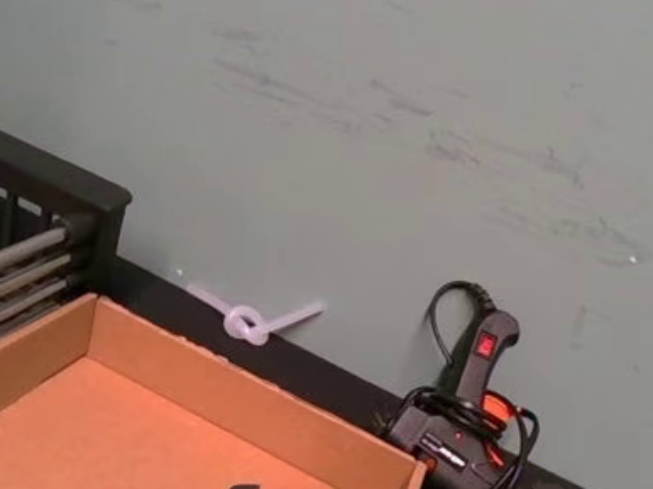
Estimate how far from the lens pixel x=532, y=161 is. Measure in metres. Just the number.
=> 0.365
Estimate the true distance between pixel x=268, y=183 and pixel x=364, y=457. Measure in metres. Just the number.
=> 0.187
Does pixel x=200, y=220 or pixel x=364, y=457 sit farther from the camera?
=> pixel x=200, y=220
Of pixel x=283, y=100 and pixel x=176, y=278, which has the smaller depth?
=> pixel x=283, y=100
